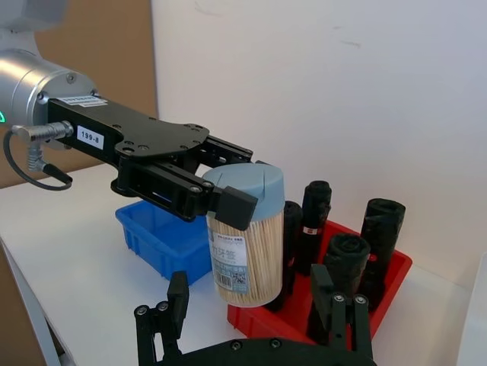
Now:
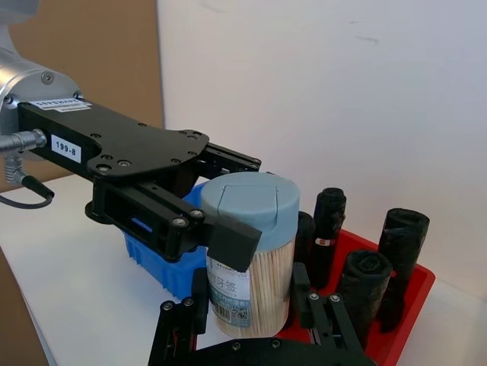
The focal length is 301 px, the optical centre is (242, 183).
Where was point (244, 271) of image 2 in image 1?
[242, 230]
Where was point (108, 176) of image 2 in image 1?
[132, 156]
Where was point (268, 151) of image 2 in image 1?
[259, 149]
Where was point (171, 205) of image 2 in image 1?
[186, 178]
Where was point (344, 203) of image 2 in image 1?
[329, 194]
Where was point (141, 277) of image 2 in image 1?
[140, 267]
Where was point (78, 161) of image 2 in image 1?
[101, 147]
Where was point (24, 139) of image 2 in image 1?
[57, 128]
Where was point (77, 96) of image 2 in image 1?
[94, 94]
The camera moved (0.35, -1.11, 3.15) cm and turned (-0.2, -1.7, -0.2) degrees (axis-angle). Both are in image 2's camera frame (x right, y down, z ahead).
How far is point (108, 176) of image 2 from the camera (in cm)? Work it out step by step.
Same point in image 1: (132, 156)
Lens distortion: small
Corrected for the turn = (132, 156) rotated by (0.2, 1.7, 0.2) degrees = (142, 155)
Shift in x = 142 − 108 = 34 px
Pixels from centre = 142 − 242 = -100 px
Depth = (focal length × move right − pixels from centre × move ahead) ÷ shift = (301 × 0.35 − (-100) × 3.15) ÷ 34 = (105.35 − (-315)) ÷ 34 = 420.35 ÷ 34 = 12.4 cm
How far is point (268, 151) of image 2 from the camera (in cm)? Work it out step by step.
Same point in image 1: (259, 149)
Lens distortion: small
Corrected for the turn = (259, 149) rotated by (0.2, 1.7, 0.2) degrees = (268, 148)
Shift in y = 148 − 151 = -3 px, too small to triangulate
Depth ≈ 67.4 cm
